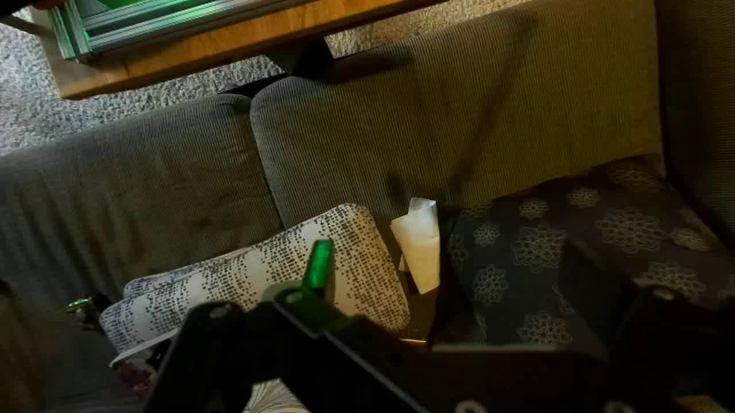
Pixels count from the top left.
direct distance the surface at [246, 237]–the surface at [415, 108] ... 45.5 cm
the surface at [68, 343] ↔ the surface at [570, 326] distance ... 104.5 cm
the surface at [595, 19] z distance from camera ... 78.4 cm
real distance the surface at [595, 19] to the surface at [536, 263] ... 46.9 cm
